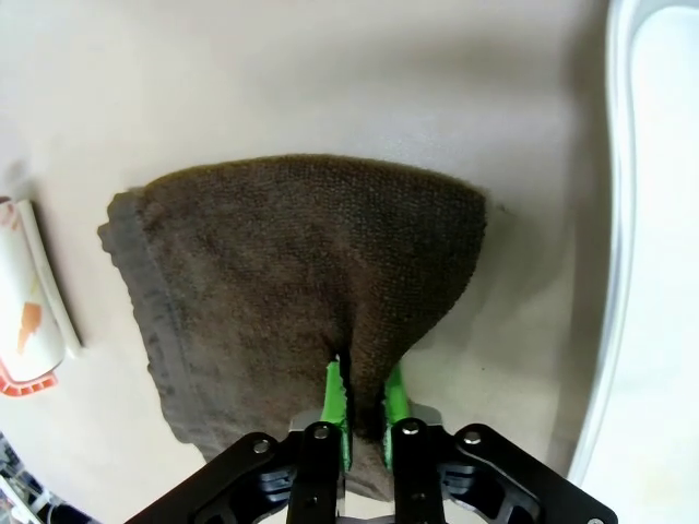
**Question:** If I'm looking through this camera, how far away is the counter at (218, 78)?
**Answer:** about 13.3 centimetres

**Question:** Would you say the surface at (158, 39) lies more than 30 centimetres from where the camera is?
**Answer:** no

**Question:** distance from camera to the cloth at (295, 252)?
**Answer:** about 13.6 centimetres

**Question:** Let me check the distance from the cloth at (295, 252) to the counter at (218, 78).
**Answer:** about 7.3 centimetres

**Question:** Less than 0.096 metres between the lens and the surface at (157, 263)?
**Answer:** no

